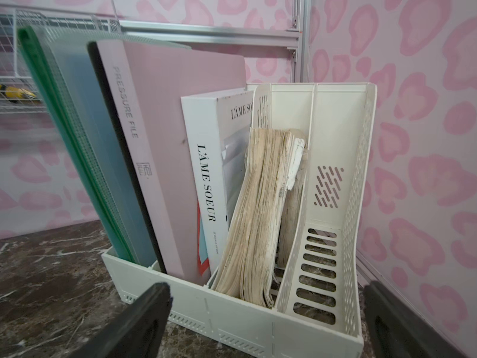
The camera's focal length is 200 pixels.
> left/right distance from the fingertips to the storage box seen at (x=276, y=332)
Right: 0.013 m.
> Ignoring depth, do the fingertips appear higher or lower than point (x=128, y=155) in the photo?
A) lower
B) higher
A
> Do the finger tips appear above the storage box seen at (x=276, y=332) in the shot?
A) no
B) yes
B
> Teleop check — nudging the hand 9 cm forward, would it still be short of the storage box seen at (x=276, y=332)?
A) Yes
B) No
B
